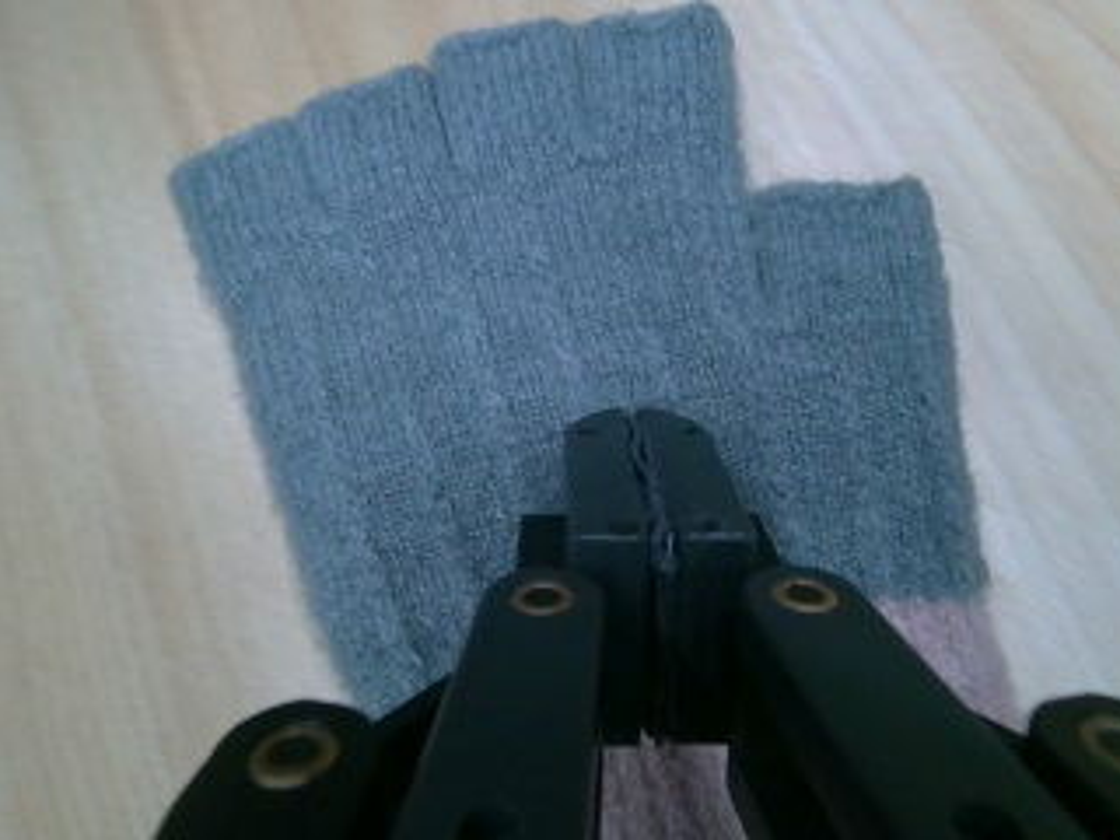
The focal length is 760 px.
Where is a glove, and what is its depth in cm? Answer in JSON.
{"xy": [526, 316], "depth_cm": 10.0}
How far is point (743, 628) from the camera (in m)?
0.07
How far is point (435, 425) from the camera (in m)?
0.10
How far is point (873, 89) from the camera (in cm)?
12.2
